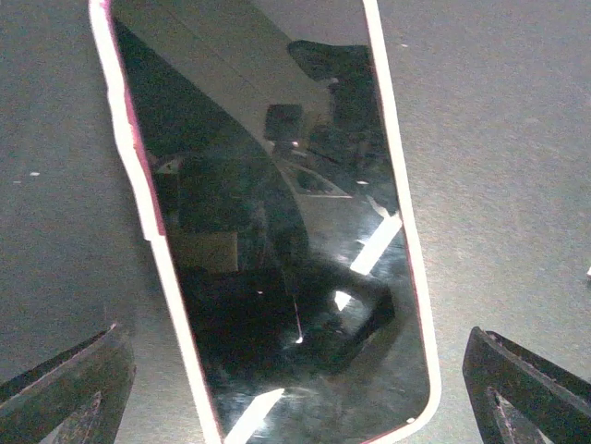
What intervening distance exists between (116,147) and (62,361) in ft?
0.184

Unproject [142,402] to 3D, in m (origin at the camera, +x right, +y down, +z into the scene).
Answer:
(-0.046, 0.053, 0.107)

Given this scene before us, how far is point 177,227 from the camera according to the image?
10.4 centimetres

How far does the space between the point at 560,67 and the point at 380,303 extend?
115mm

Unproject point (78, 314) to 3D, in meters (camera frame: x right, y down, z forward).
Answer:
(-0.061, 0.025, 0.100)

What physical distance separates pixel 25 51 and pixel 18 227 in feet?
0.149

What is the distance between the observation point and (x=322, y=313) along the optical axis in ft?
0.383

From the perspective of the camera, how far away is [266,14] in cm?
10.8

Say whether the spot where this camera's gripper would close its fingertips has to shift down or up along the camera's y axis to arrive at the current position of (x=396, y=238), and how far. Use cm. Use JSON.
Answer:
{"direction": "up", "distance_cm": 2.8}

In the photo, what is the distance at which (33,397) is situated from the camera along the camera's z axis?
0.201 feet

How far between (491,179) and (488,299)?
1.79 inches

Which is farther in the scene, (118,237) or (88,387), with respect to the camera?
(118,237)

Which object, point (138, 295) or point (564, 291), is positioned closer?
point (138, 295)

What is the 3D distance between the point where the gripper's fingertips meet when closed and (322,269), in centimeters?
2.9

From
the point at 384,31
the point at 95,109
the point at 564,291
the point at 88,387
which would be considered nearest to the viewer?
the point at 88,387

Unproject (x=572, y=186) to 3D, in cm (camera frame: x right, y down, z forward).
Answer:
(11.1, -1.5, 14.5)

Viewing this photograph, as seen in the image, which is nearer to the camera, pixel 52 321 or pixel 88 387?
pixel 88 387

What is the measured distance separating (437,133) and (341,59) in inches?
1.66

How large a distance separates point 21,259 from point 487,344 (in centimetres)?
12.0

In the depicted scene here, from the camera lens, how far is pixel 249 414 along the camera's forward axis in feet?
0.370

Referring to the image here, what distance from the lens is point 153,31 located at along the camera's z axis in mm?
100

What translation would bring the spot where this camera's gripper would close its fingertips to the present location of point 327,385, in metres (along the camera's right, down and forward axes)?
(0.009, 0.020, 0.023)

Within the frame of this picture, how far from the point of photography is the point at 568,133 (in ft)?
0.467

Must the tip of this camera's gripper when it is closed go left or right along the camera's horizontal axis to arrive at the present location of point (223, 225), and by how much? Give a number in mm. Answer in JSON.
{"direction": "left", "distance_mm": 22}

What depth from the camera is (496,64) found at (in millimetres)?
131

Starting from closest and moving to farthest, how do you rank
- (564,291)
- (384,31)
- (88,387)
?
1. (88,387)
2. (384,31)
3. (564,291)

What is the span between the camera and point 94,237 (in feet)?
0.327
